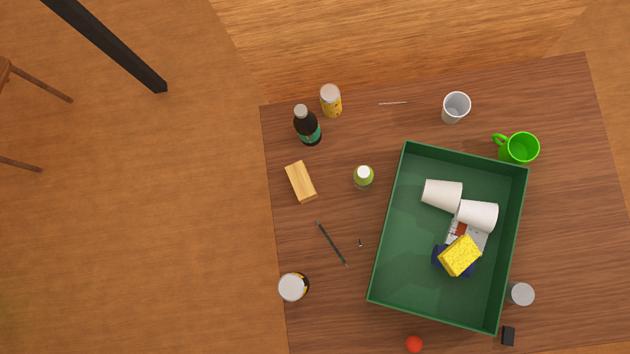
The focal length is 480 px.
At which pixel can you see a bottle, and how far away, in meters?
[306, 126], 1.151 meters

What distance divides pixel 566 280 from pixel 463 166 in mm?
377

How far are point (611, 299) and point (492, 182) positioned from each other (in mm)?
398

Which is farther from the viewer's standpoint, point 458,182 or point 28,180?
point 28,180

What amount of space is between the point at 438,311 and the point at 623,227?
510 millimetres

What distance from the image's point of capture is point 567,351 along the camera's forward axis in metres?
1.998

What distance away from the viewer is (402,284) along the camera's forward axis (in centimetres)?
122.2

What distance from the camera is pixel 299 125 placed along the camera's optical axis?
3.778 feet

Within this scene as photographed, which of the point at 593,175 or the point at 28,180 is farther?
the point at 28,180

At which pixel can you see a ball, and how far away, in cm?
(414, 343), 115.9 cm

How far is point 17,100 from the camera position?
96.53 inches

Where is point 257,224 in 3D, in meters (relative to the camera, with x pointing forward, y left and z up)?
(2.218, 0.267, -0.221)

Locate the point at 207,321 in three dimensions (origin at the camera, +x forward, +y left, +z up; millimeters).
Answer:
(2163, 490, -656)

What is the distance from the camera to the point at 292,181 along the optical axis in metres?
1.234

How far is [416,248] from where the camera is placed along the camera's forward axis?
123.4 centimetres

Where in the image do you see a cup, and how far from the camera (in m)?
[455,107], 1.278 m

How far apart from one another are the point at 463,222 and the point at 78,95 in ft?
6.788

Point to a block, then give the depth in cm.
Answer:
(301, 182), 123.2 cm

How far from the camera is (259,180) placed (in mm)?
2255

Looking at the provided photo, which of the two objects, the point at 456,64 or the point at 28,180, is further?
the point at 28,180

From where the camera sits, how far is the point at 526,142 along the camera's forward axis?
48.15 inches
